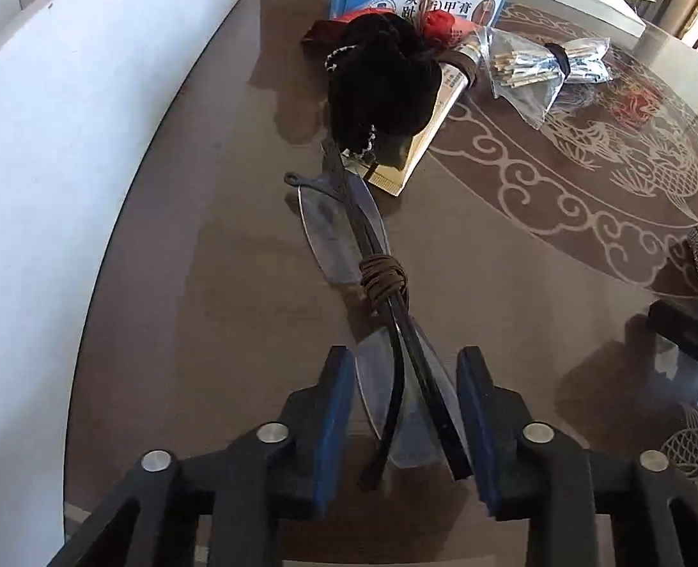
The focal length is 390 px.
Estimate, in the real 3D scene, the distance from the spot at pixel column 594, row 415 to the spot at pixel column 289, row 326. In mm, please. Just the number. -> 130
What's the depth to the spot at pixel column 684, row 507 in mm? Just the number. -> 46
How far does the camera sit from the spot at pixel column 63, row 218 in mm? Just the number. -> 112
In this picture, how far from the camera is the spot at pixel column 496, row 275 in mm? Just the number. -> 161
Estimate the distance between the camera and the spot at pixel column 289, row 326. In mm, please. Just the number. -> 145
